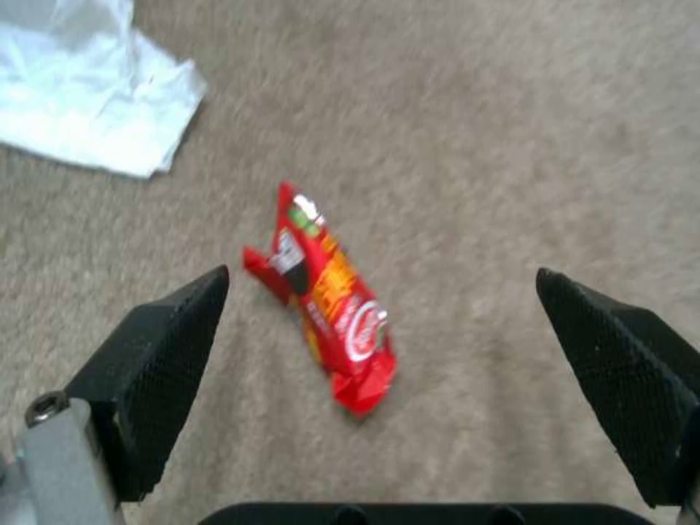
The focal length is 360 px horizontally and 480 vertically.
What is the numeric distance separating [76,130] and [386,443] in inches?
7.12

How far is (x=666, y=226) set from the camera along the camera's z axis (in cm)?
20.1

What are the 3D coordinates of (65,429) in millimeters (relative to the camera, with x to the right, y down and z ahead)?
(-51, 22, 63)

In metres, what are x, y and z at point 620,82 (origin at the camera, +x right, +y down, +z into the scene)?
(0.174, -0.087, 0.228)

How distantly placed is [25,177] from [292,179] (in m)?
0.123

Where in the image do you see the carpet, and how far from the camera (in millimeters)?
[511,146], 202 millimeters

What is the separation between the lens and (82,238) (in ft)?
0.523

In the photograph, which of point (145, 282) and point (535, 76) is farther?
point (535, 76)

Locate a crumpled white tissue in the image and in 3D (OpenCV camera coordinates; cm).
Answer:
(95, 110), at (-12.3, -5.5, 16.9)

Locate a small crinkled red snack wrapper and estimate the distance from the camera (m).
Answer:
(327, 300), 0.143 m

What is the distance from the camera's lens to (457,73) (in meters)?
0.212

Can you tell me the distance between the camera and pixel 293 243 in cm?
14.8

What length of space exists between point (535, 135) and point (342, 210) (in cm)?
12.1

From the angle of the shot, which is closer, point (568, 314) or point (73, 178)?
point (568, 314)

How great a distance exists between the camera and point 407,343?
0.539 ft

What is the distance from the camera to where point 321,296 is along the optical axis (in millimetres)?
144

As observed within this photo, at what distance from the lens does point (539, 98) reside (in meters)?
0.215

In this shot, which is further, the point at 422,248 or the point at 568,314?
the point at 422,248

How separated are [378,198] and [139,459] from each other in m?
0.135

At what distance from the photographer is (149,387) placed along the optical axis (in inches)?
3.08
